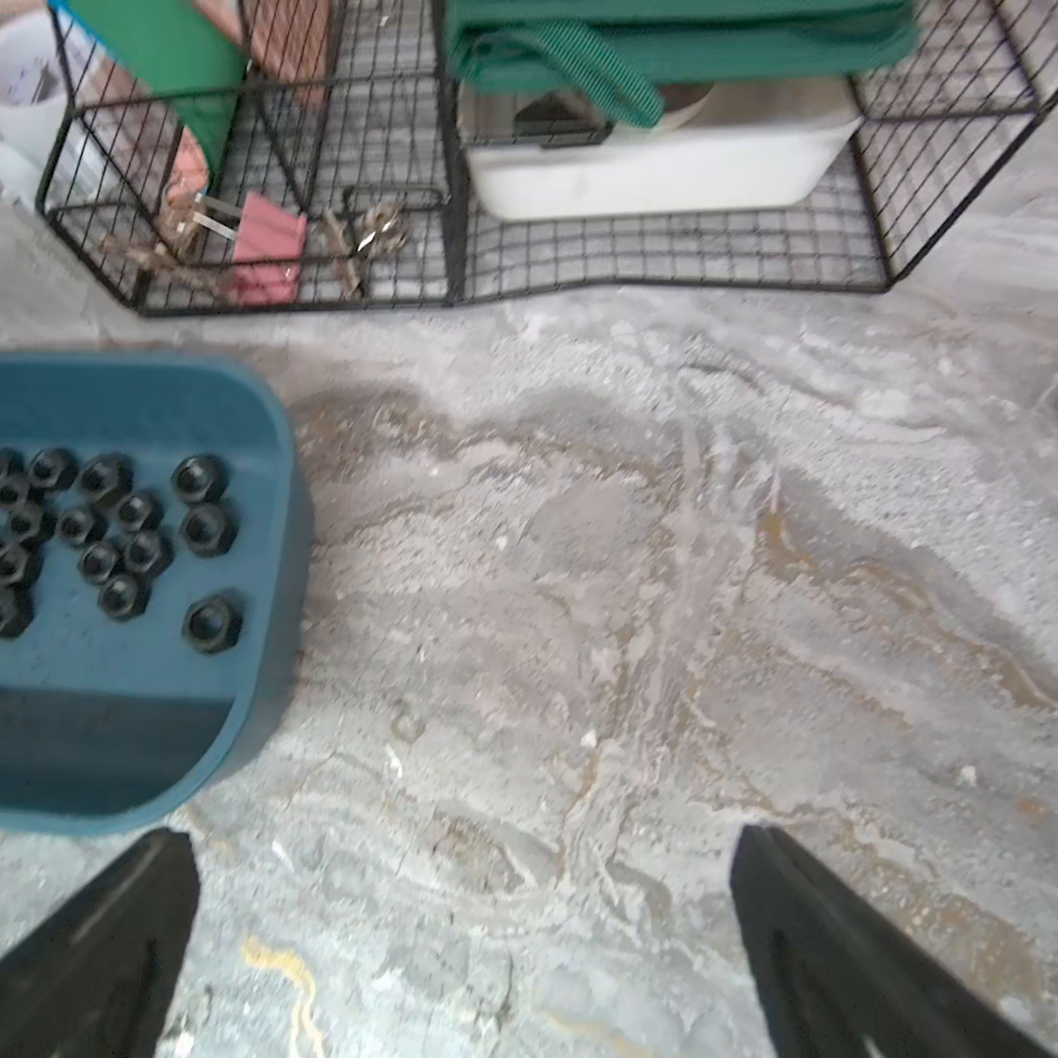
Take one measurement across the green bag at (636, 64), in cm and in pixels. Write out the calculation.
Real span ≈ 17.0 cm
Opposite edges: (448, 64), (895, 64)
Span in pixels = 895 - 448 = 447 px
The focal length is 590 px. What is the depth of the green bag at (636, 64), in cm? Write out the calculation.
Depth = focal length · real span / span in pixels = 590 · 17.0 / 447 = 22.4 cm
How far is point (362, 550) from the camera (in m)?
0.280
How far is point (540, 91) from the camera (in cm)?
23.5
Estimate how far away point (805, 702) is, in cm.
24.4
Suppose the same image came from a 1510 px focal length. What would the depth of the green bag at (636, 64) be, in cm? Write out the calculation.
Depth = focal length · real span / span in pixels = 1510 · 17.0 / 447 = 57.4 cm
